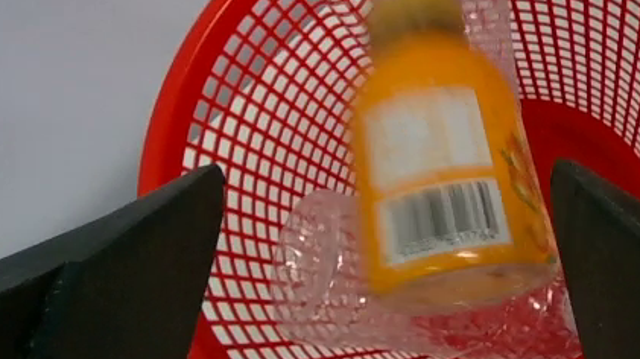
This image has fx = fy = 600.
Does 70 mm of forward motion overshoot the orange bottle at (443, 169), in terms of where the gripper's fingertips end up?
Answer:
Yes
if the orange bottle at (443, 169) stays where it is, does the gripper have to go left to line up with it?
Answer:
No
